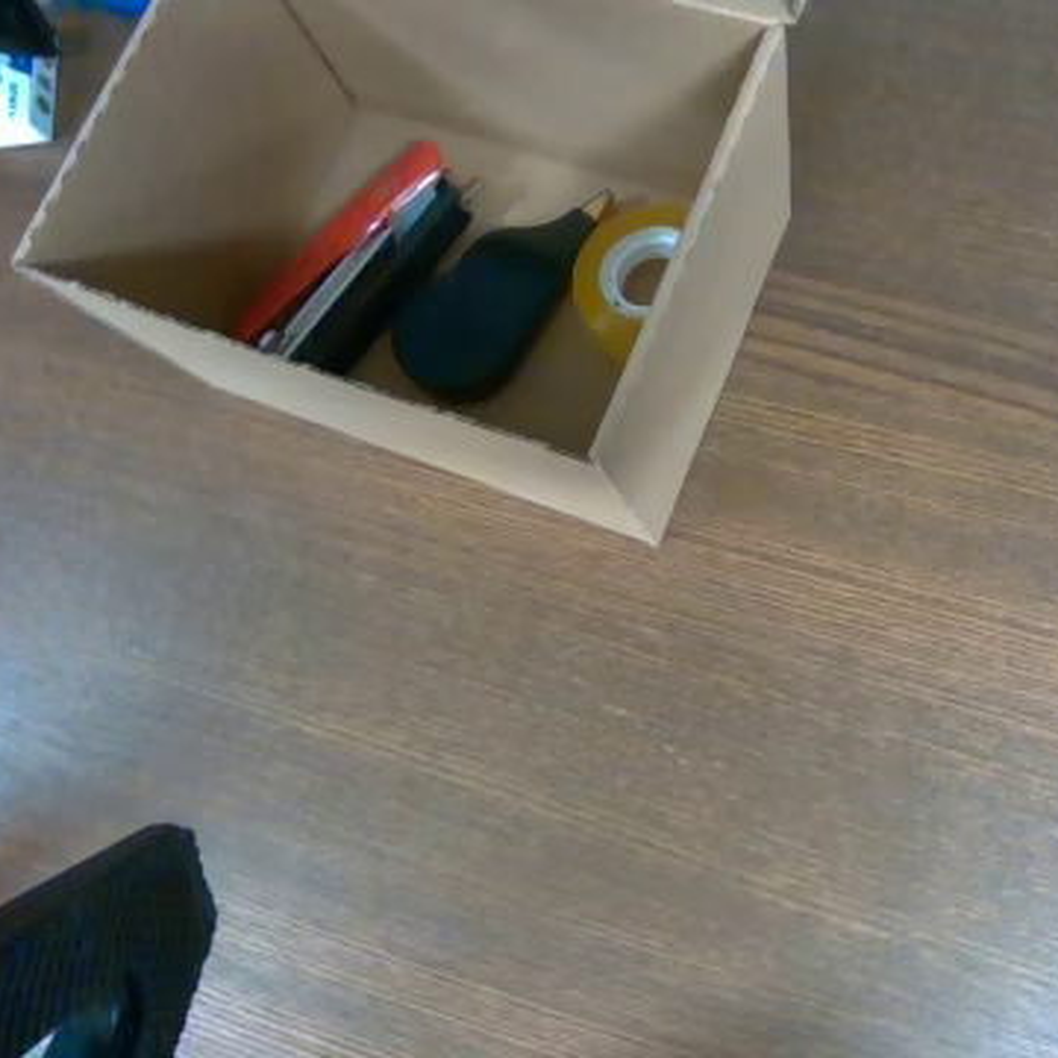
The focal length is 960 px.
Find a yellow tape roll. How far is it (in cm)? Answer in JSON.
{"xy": [636, 236], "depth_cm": 34.1}
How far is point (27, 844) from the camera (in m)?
0.35
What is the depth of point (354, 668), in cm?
34.2
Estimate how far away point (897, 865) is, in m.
0.30
